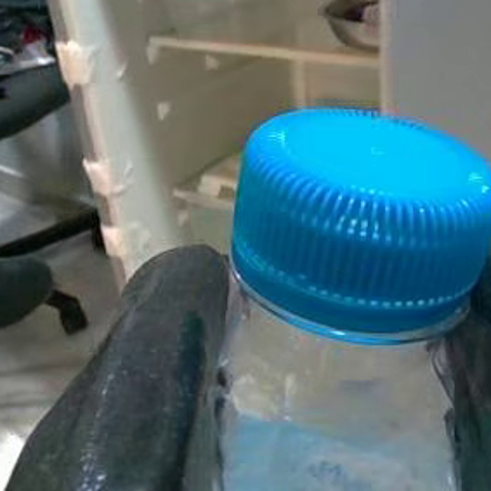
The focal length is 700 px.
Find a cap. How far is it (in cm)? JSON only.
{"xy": [366, 221], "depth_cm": 6.7}
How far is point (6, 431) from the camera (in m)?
1.16
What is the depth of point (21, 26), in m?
1.23
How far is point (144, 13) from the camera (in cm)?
72.9
